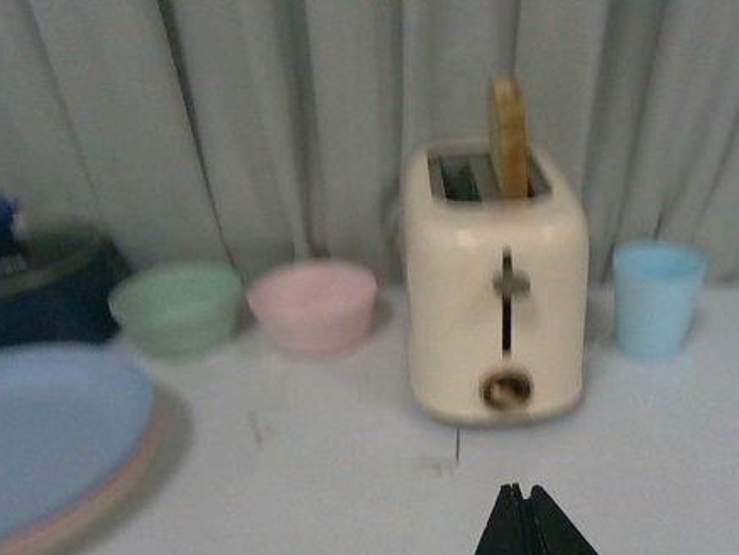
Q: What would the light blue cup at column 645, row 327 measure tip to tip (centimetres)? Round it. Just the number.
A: 10
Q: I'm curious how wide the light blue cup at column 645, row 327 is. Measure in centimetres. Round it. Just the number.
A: 7
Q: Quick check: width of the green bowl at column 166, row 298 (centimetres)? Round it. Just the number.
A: 11
